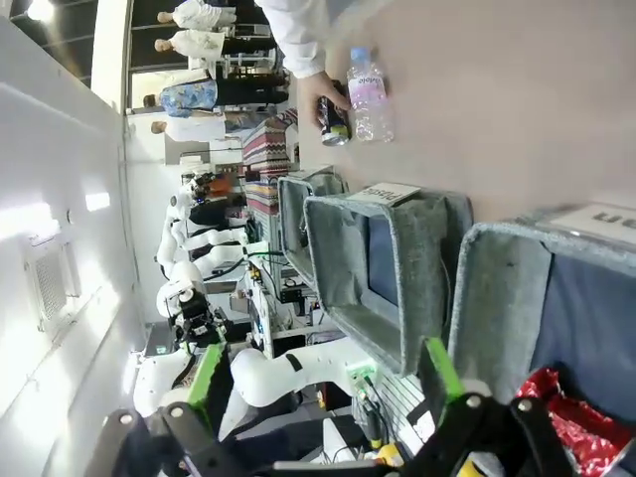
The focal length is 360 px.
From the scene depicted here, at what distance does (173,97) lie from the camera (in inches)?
136.14

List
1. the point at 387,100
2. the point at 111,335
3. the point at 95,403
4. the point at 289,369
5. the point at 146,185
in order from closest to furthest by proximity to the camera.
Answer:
the point at 387,100 → the point at 289,369 → the point at 95,403 → the point at 111,335 → the point at 146,185

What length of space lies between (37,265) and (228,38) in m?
2.807

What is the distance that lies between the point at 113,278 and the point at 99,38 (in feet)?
10.351

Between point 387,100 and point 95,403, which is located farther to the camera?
point 95,403

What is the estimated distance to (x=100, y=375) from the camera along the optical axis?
9.907 ft

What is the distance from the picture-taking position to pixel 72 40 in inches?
124.77

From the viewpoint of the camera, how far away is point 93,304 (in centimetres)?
325.5

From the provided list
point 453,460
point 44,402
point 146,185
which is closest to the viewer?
point 453,460

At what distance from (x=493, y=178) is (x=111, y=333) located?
14.041 ft

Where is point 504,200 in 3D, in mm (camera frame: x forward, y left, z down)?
(340, -194, -47)

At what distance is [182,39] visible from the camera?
3.137m

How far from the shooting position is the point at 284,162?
2152 mm

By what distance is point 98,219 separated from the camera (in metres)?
3.724

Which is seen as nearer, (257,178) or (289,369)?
(289,369)

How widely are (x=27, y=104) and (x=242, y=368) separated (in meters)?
2.715

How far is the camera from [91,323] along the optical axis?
310.3 centimetres

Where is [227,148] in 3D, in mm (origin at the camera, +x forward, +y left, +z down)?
(4906, 1310, -1384)

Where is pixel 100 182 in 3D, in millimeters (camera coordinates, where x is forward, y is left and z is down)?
(3831, 2687, -778)

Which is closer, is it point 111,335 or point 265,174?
point 265,174

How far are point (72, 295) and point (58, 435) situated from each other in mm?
1336

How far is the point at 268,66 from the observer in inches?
146.92

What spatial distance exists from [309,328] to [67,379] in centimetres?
210.4
